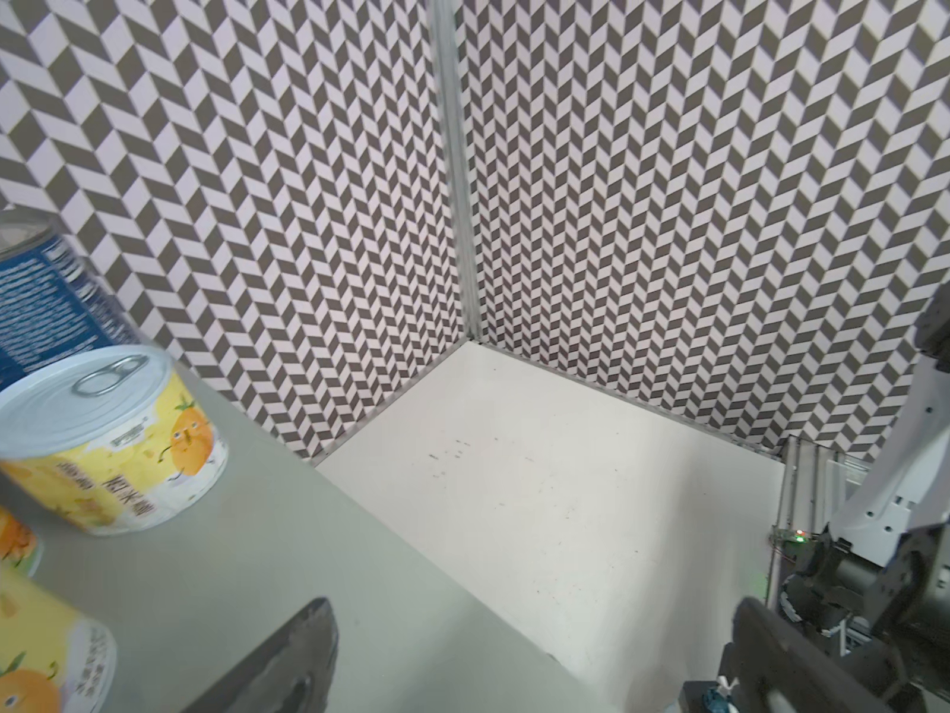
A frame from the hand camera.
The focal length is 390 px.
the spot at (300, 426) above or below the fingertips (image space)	above
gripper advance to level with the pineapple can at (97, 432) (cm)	9.3
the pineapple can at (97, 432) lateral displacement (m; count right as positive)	-0.192
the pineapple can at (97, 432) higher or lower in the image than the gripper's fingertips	higher
